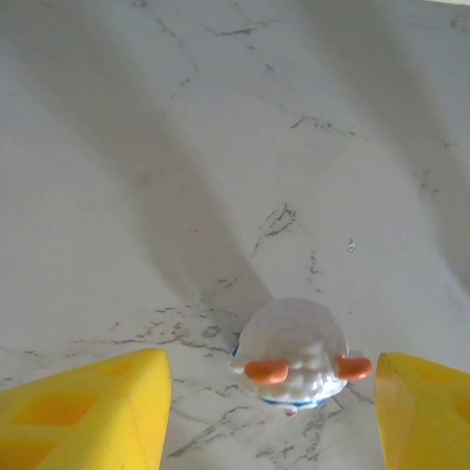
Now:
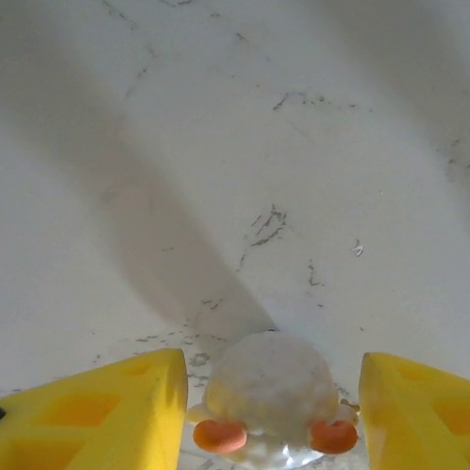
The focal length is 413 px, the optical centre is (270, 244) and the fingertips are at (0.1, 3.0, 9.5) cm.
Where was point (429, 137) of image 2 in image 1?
[408, 165]
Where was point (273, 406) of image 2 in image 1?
[310, 346]
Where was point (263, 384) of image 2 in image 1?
[298, 329]
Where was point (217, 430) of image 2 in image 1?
[265, 365]
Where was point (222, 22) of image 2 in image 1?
[255, 54]
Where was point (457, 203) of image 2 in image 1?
[426, 218]
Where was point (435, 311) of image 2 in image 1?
[408, 302]
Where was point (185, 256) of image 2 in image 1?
[207, 239]
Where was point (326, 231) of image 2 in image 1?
[327, 229]
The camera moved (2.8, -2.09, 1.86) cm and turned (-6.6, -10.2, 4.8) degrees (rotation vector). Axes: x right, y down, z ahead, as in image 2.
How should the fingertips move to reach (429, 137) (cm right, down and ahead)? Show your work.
Same point in image 1: (408, 165)
Lens distortion: small
Without the rotation = (408, 165) rotated by (6.6, 10.2, -4.8) degrees = (492, 90)
Parallax in x = 492 - 429 = 63 px
Pixels from centre = 492 - 270 = 222 px
Depth = (focal length * move right - pixels from centre * move ahead) / parallax = (413 * 2.8 - 222 * 1.86) / 63 = (1156.4 - 412.92) / 63 = 743.48 / 63 = 11.8 cm
Right of the camera = (x - centre x) * depth / focal length = (429 - 270) * 11.8 / 413 = 4.5 cm
Down from the camera = (y - centre y) * depth / focal length = (137 - 244) * 11.8 / 413 = -3.1 cm
Offset = (right, down, depth) - fingertips = (4.5, -3.1, 11.8) - (0.1, 3.0, 9.5) = (4.4, -6.1, 2.3) cm
Would the fingertips close on that exact spot? no
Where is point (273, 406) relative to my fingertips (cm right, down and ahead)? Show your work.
Same point in image 1: (310, 346)
Lens distortion: small
Without the rotation = (310, 346) rotated by (6.6, 10.2, -4.8) degrees = (391, 292)
Parallax in x = 391 - 273 = 118 px
Pixels from centre = 391 - 270 = 121 px
Depth = (focal length * move right - pixels from centre * move ahead) / parallax = (413 * 2.8 - 121 * 1.86) / 118 = (1156.4 - 225.06) / 118 = 931.34 / 118 = 7.9 cm
Right of the camera = (x - centre x) * depth / focal length = (273 - 270) * 7.9 / 413 = 0.1 cm
Down from the camera = (y - centre y) * depth / focal length = (406 - 244) * 7.9 / 413 = 3.1 cm
Offset = (right, down, depth) - fingertips = (0.1, 3.1, 7.9) - (0.1, 3.0, 9.5) = (0.0, 0.1, -1.6) cm
Would the fingertips close on that exact spot? yes
